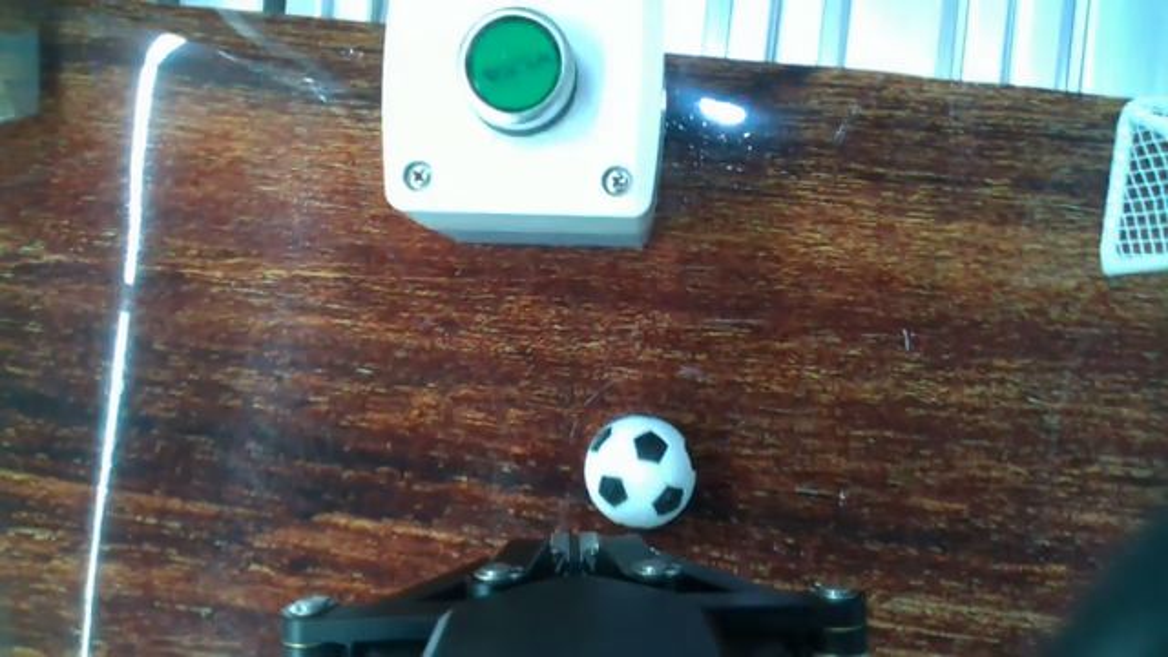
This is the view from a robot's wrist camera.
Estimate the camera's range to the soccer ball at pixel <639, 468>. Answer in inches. 10.0 in
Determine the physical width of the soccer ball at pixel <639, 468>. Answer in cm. 3.3 cm
